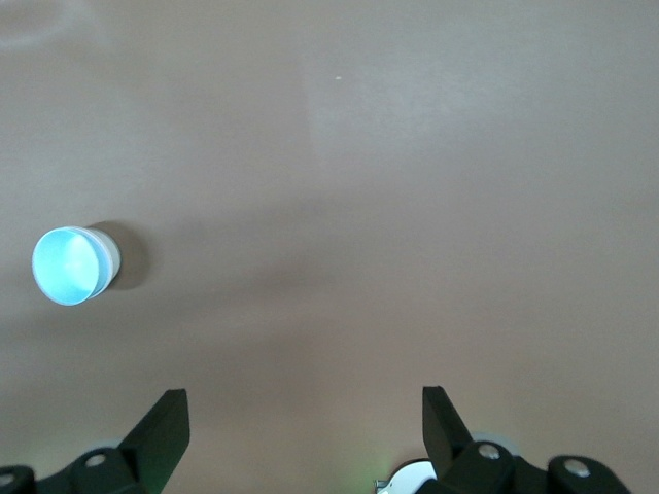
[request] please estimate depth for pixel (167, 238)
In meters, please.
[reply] 0.669 meters
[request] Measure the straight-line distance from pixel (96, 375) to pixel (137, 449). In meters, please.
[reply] 0.767 meters
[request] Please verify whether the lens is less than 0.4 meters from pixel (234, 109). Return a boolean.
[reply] false
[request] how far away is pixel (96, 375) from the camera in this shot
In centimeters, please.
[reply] 74.8 centimeters
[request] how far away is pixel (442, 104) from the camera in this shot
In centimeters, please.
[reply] 58.4 centimeters
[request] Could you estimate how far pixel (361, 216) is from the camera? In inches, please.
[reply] 25.0 inches
